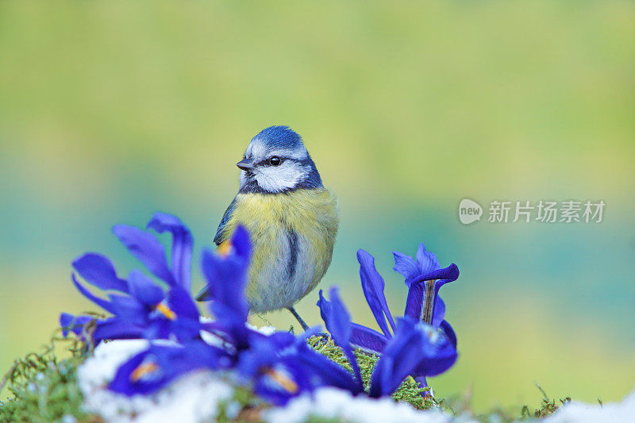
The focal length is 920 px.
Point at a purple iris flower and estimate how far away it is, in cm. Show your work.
Position in the image: (416, 301)
Endpoints: (332, 332), (456, 266)
Size in the image = √((456 - 332)² + (332 - 266)²) = 140 px
True size ≈ 5.0 cm
Depth = focal length · true size / size in the image = 920 · 5.0 / 140 = 32.9 cm
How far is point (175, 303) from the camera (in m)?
0.286
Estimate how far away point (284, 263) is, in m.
0.468
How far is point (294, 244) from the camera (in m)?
0.474
